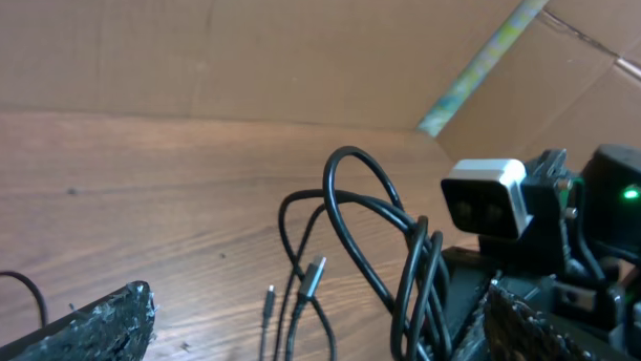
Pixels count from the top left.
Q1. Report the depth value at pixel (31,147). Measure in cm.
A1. Pixel (31,147) sits about 47.2 cm away.

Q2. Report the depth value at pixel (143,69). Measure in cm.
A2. Pixel (143,69) sits about 54.7 cm away.

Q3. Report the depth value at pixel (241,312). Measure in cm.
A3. Pixel (241,312) sits about 44.5 cm away.

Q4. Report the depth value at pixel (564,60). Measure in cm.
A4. Pixel (564,60) sits about 77.4 cm away.

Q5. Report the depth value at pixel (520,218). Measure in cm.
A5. Pixel (520,218) sits about 18.4 cm away.

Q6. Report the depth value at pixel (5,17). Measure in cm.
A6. Pixel (5,17) sits about 42.4 cm away.

